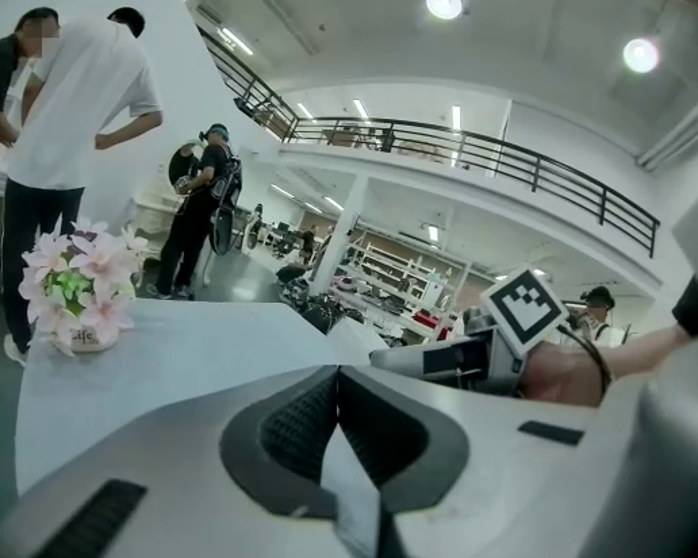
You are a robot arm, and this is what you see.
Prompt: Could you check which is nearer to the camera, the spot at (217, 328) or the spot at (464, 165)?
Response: spot at (217, 328)

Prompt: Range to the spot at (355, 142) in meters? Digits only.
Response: 3.73

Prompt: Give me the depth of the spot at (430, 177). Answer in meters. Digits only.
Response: 2.90

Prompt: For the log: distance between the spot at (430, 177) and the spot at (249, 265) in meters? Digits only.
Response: 3.78

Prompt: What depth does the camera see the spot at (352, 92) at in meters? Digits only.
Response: 4.86

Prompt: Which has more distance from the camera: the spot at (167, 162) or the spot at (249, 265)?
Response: spot at (249, 265)

